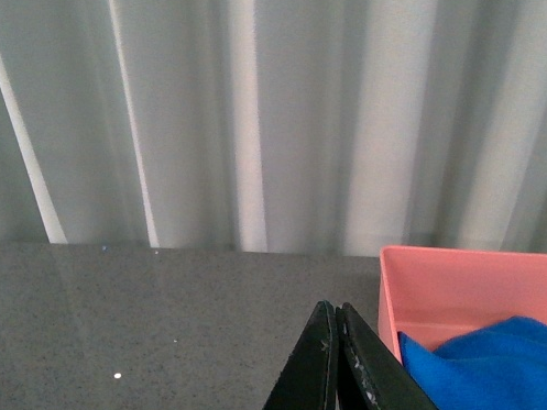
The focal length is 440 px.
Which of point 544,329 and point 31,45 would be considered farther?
point 31,45

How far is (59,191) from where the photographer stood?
648 millimetres

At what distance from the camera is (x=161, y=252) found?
2.204 feet

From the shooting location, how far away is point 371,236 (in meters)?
0.65

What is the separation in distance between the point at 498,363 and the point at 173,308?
375 millimetres

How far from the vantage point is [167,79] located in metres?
0.57

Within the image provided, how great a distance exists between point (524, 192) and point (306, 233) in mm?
308

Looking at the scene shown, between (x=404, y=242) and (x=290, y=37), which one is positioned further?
(x=404, y=242)

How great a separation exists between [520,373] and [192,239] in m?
0.49

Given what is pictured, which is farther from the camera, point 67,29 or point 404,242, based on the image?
point 404,242

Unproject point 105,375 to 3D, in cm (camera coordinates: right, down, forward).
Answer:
(-17.8, 18.1, 46.3)

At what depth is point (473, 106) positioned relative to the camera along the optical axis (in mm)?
564

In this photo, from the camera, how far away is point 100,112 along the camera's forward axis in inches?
24.78

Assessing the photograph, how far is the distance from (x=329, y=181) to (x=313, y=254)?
0.380 ft

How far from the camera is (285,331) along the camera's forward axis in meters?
0.52

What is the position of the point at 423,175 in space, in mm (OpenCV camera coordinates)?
(213, -42, 617)

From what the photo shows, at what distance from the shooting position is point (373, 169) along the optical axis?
0.59 metres
